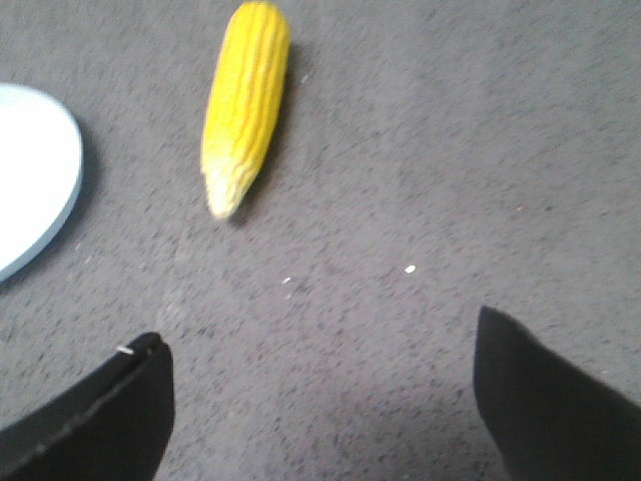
Quick one: how much further out is point [591, 34] than point [260, 394]?
Something like 0.135 meters.

How far away does point [501, 275] sit from the point where this was shot?
It's 0.298 meters away.

camera distance: point [303, 72] less than point [242, 82]?
No.

Along the viewing direction, how far away is point [169, 331]?
I'd say 0.289 meters.

how far away is point [485, 248] from the camera in this shot
0.308 meters.

Any idea how far point [169, 331] is from point [485, 248]?
Somewhere around 0.197 meters.

Estimate, in the real 3D scene, the distance from point [303, 72] to point [591, 34].
My estimate is 0.236 meters.

